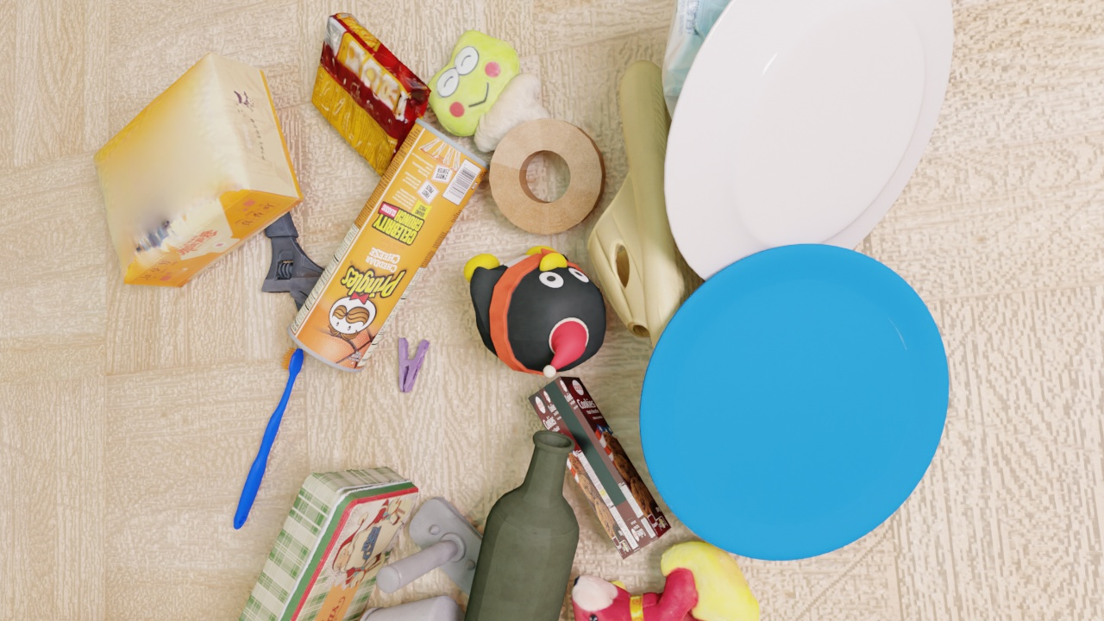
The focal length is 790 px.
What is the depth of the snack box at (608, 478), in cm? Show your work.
Endpoints: (548, 382), (647, 544)
True size: about 14.9 cm
Size in the image = sqrt((647 - 548)^2 + (544 - 382)^2) = 190 px
Depth = focal length * true size / size in the image = 790 * 14.9 / 190 = 62.0 cm
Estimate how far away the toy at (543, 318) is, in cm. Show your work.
Endpoints: (473, 308), (606, 308)
True size: about 10.3 cm
Size in the image = 606 - 473 = 133 px
Depth = focal length * true size / size in the image = 790 * 10.3 / 133 = 61.2 cm
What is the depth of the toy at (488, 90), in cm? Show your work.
Endpoints: (461, 35), (516, 125)
True size: about 9.2 cm
Size in the image = sqrt((516 - 461)^2 + (125 - 35)^2) = 105 px
Depth = focal length * true size / size in the image = 790 * 9.2 / 105 = 69.2 cm
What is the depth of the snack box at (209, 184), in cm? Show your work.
Endpoints: (109, 232), (276, 115)
True size: about 19.3 cm
Size in the image = sqrt((276 - 109)^2 + (232 - 115)^2) = 204 px
Depth = focal length * true size / size in the image = 790 * 19.3 / 204 = 74.7 cm
